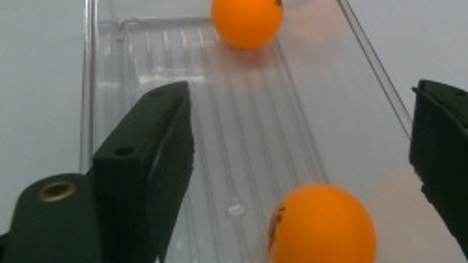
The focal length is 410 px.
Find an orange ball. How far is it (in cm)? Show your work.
Location: (321, 232)
Edge pixels: (269, 242), (375, 242)
Size in the image = 375 - 269 = 106 px
Actual size ≈ 3.8 cm
Distance = focal length · actual size / size in the image = 410 · 3.8 / 106 = 14.7 cm
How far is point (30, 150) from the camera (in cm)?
18.9
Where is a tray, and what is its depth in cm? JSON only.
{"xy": [302, 122], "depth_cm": 21.5}
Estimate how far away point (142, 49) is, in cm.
23.0
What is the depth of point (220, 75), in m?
0.23
